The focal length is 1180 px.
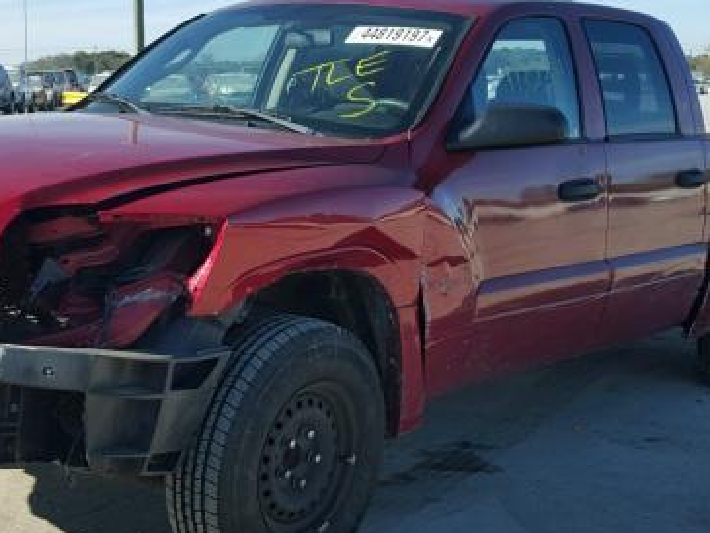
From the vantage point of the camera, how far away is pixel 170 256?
129 inches

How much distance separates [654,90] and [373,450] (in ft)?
8.43

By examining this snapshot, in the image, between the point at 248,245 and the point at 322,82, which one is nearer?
the point at 248,245

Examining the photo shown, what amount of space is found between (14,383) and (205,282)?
577mm

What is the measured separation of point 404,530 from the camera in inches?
161

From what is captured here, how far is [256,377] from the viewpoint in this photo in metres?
3.26

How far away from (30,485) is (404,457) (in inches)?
59.6

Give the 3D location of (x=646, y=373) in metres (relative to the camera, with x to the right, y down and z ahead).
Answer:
(1.57, 0.58, 6.48)

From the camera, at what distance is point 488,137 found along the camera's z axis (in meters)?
4.16

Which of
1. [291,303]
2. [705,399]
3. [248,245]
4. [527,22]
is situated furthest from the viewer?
[705,399]

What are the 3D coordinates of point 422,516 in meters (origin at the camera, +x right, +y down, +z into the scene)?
(0.24, 0.88, 4.21)

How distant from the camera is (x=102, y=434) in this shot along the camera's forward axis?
3.04 metres

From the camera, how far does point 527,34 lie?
15.6ft

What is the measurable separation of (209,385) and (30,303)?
53 cm

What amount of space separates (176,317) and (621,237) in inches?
96.7

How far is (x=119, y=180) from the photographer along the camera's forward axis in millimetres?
3231

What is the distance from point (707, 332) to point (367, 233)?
2861 millimetres

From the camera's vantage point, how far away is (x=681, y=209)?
214 inches

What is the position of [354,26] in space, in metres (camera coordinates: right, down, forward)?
(0.00, -0.95, 4.64)

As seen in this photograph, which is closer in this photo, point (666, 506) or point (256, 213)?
point (256, 213)

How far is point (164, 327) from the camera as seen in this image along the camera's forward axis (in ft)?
10.4

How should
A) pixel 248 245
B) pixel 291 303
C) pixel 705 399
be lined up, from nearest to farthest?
pixel 248 245 → pixel 291 303 → pixel 705 399
